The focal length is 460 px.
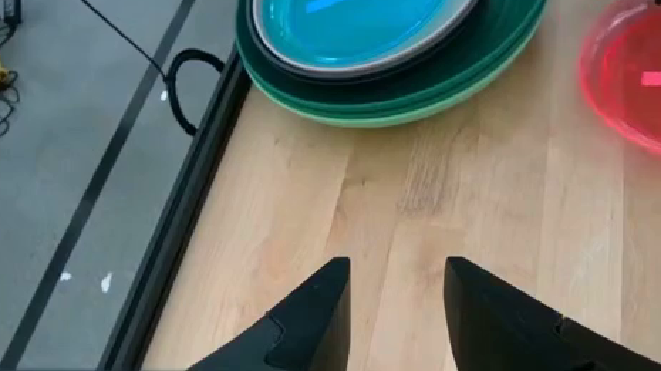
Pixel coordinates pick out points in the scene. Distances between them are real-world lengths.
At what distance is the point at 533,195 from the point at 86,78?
2.268 m

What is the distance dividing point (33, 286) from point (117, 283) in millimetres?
355

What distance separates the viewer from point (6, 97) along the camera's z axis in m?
2.264

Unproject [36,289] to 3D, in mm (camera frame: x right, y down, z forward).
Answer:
(-1027, 364, 1644)

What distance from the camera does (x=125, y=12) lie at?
2.297 m

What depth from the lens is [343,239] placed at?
1.097 feet

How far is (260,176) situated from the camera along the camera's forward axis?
0.385m

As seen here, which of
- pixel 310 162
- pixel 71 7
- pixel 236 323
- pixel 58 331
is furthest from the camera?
pixel 71 7

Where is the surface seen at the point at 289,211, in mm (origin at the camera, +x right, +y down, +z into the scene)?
(-31, 20, 360)

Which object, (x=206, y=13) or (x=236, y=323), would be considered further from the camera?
(x=206, y=13)

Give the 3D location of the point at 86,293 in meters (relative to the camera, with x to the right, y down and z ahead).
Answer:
(-0.818, 0.364, 1.571)

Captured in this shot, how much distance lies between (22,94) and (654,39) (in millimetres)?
2555

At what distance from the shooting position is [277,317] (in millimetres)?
74

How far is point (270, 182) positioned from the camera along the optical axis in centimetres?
37.9

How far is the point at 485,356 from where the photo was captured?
79mm

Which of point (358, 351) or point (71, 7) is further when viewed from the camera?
point (71, 7)

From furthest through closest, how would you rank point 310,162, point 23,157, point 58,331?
point 23,157, point 58,331, point 310,162

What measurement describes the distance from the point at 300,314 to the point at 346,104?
26.9 cm

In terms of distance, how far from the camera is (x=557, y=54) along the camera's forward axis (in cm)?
34.9

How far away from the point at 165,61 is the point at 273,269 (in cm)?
189.7

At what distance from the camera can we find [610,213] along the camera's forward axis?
28.2cm

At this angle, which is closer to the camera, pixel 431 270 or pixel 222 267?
pixel 431 270

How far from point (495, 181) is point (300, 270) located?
0.153 metres
